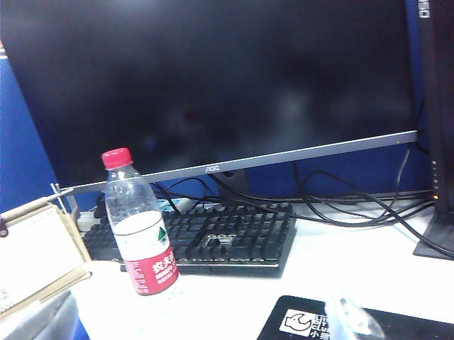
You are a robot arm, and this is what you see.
What's the distance from my viewpoint to the keyboard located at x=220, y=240?
A. 513 mm
B. 337 mm
A
Approach-axis distance from fingertips to the red-capped bottle, please.
A. 173 mm
B. 243 mm
C. 123 mm
B
How far left or right of the fingertips is the red-capped bottle?
A. left by 114 mm
B. right by 114 mm
A
